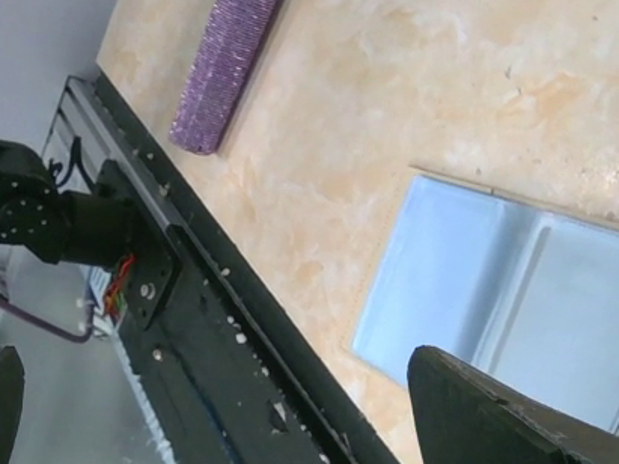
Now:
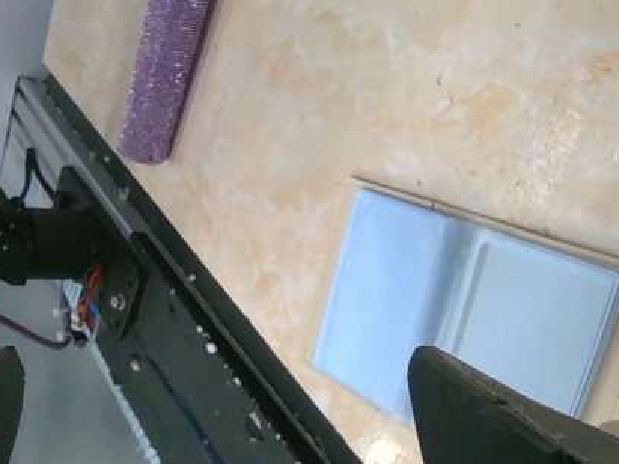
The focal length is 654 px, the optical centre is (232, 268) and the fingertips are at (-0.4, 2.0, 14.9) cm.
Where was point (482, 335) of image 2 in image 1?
[535, 320]
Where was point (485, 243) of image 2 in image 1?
[546, 227]
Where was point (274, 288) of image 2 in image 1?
[315, 277]
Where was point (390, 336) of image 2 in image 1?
[436, 322]
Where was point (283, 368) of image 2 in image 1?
[316, 358]
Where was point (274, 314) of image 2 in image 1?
[312, 303]
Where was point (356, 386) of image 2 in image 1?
[394, 374]
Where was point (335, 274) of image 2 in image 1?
[381, 263]
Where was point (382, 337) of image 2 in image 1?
[427, 323]
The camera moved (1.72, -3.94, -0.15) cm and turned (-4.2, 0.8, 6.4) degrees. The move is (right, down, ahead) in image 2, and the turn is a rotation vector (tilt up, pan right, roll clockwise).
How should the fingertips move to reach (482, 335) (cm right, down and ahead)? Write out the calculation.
In image 1: (535, 320)
Lens distortion: small
With the camera's turn undone = (535, 320) rotated by (4.2, -0.8, -6.4) degrees = (525, 239)
Shift in y = 239 - 335 = -96 px
Pixels from centre = 239 - 268 = -29 px
Depth = (focal length * move down - pixels from centre * move ahead) / shift = (654 * (-3.94) - (-29) * (-0.15)) / (-96) = (-2576.76 - 4.35) / (-96) = -2581.11 / (-96) = 26.9 cm
Right of the camera = (x - centre x) * depth / focal length = (482 - 232) * 26.9 / 654 = 10.3 cm
Down from the camera = (y - centre y) * depth / focal length = (335 - 268) * 26.9 / 654 = 2.8 cm
From the fingertips = (right, down, depth) - fingertips = (10.3, 2.8, 26.9) - (-0.4, 2.0, 14.9) = (10.7, 0.8, 12.0) cm
Is that point where the fingertips would close? no
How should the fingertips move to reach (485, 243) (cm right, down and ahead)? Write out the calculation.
In image 1: (546, 227)
Lens distortion: small
With the camera's turn undone = (546, 227) rotated by (4.2, -0.8, -6.4) degrees = (528, 145)
Shift in y = 145 - 243 = -98 px
Pixels from centre = 145 - 268 = -123 px
Depth = (focal length * move down - pixels from centre * move ahead) / shift = (654 * (-3.94) - (-123) * (-0.15)) / (-98) = (-2576.76 - 18.45) / (-98) = -2595.21 / (-98) = 26.5 cm
Right of the camera = (x - centre x) * depth / focal length = (485 - 232) * 26.5 / 654 = 10.3 cm
Down from the camera = (y - centre y) * depth / focal length = (243 - 268) * 26.5 / 654 = -1.0 cm
From the fingertips = (right, down, depth) - fingertips = (10.3, -1.0, 26.5) - (-0.4, 2.0, 14.9) = (10.7, -3.0, 11.6) cm
Is that point where the fingertips would close? no
